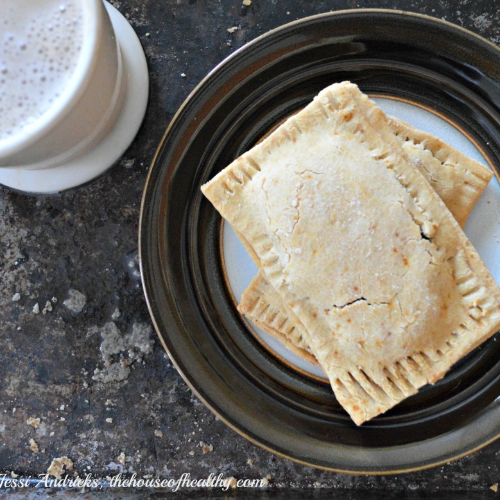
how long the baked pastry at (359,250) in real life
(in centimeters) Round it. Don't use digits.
thirteen centimetres

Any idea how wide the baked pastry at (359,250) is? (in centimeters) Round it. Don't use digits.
eight centimetres

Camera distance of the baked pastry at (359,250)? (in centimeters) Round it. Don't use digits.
twenty-nine centimetres

